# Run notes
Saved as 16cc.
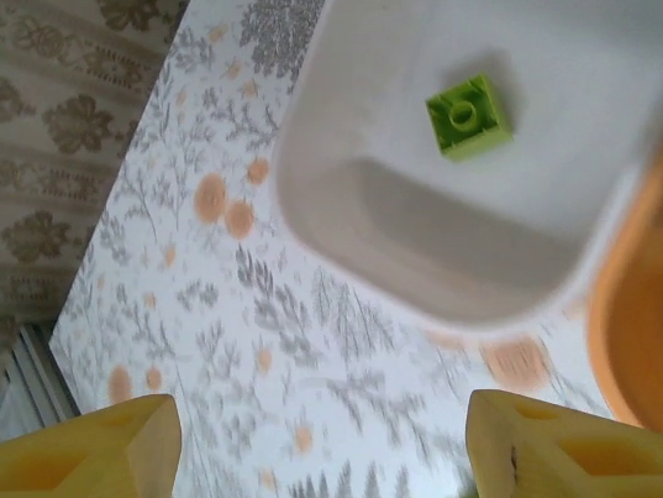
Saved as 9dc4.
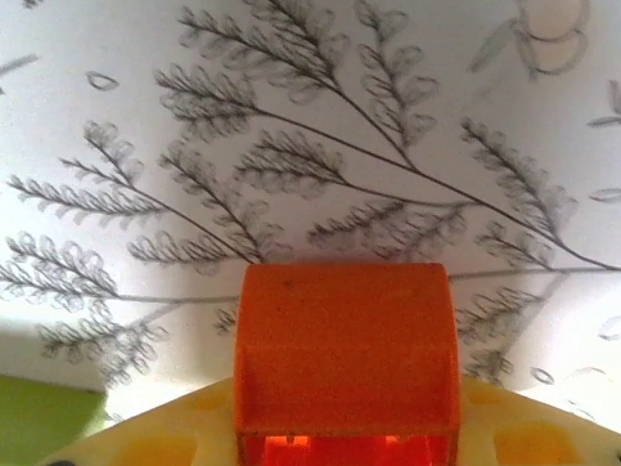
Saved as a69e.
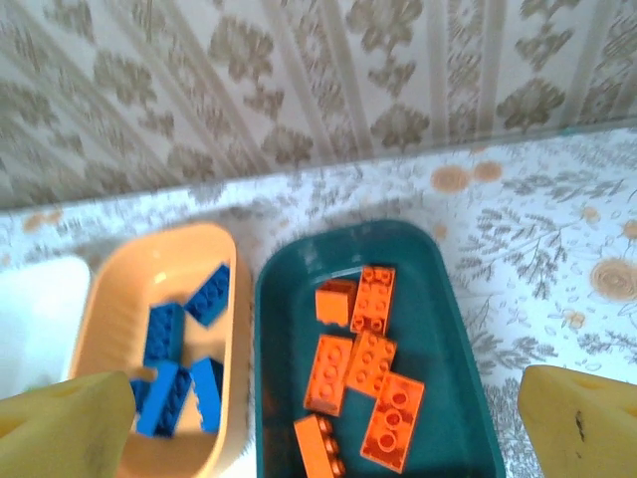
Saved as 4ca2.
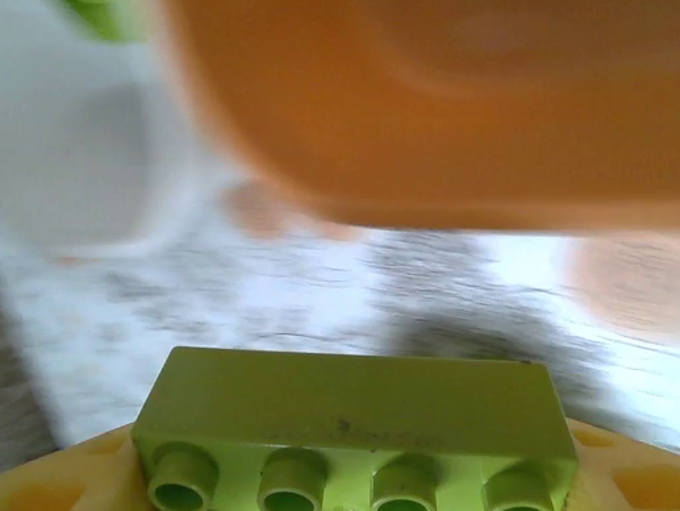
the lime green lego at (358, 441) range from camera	7.3 cm.
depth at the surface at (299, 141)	11.9 cm.
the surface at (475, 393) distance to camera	8.1 cm.
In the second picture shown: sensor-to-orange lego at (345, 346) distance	7.2 cm.
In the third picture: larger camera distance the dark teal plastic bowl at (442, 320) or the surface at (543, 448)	The dark teal plastic bowl at (442, 320).
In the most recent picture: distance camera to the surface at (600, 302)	14.8 cm.
